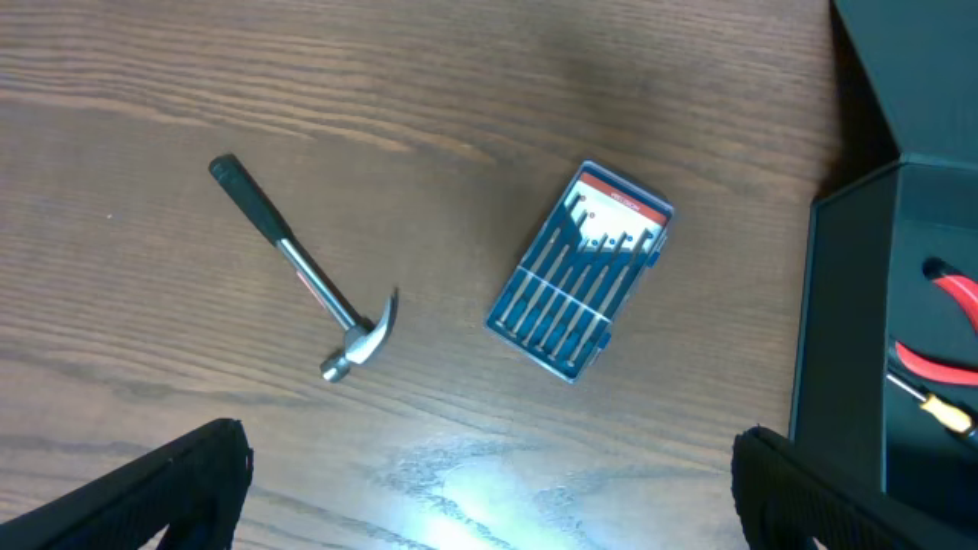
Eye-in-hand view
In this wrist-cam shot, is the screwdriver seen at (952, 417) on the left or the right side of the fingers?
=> The screwdriver seen at (952, 417)? right.
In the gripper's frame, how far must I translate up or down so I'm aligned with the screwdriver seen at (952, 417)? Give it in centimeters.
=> Shift 12.9cm down.
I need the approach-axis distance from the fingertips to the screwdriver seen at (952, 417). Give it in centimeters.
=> 15.2cm in the pointing direction.
